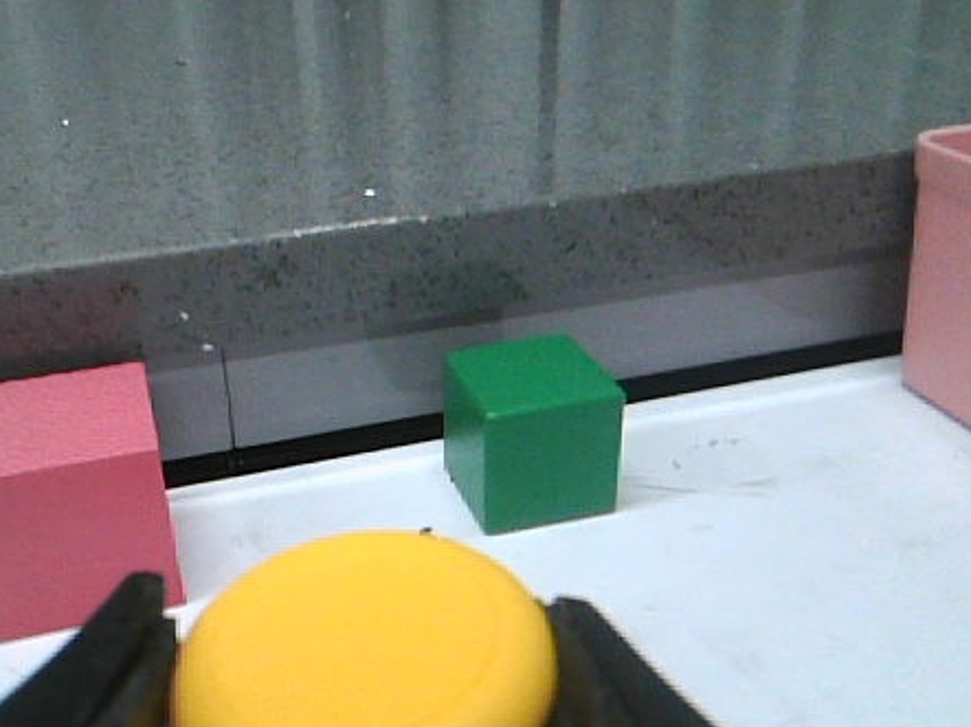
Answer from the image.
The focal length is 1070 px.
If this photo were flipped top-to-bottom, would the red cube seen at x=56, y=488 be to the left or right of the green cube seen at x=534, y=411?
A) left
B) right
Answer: A
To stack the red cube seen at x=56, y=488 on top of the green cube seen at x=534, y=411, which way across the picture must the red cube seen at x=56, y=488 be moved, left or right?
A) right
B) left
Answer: A
